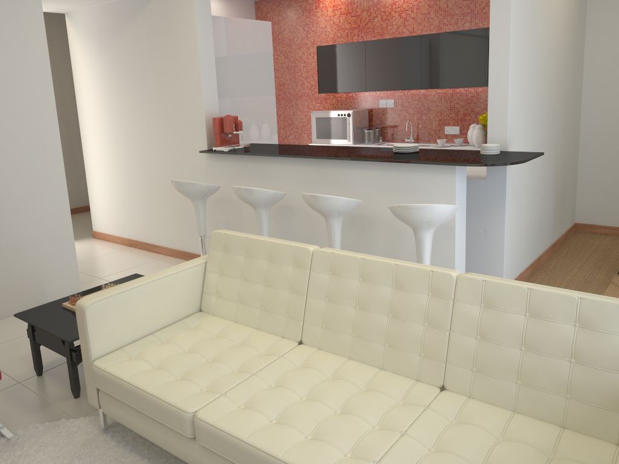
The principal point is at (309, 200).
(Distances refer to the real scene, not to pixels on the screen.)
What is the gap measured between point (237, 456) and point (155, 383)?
1.99 ft

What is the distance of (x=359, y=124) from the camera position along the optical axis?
7424mm

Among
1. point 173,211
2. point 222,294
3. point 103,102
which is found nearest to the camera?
point 222,294

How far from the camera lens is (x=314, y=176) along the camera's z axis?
4.49 m

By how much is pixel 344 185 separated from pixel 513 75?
152 cm

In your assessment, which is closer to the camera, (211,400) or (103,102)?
(211,400)

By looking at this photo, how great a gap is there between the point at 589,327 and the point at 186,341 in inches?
76.2

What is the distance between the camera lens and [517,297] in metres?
2.15

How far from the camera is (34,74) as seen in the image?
14.5ft

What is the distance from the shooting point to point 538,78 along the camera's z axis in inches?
180

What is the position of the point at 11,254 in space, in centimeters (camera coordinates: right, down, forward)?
(-246, 44, 442)

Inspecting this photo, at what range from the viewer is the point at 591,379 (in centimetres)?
196

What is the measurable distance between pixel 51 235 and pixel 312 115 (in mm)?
4087

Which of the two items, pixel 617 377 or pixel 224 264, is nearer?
pixel 617 377

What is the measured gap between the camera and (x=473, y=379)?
2222mm

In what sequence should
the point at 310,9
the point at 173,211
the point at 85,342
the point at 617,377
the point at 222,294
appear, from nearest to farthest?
the point at 617,377 → the point at 85,342 → the point at 222,294 → the point at 173,211 → the point at 310,9

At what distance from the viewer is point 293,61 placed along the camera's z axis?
8308 mm

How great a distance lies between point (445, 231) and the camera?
3.84 meters

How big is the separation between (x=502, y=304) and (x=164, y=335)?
1.80m

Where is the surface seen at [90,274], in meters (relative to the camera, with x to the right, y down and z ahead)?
(-2.22, 0.76, 5.45)

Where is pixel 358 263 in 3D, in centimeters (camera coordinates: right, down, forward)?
(24, 31, 261)

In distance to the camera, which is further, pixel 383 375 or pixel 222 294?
pixel 222 294

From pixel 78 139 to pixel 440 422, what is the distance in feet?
25.4
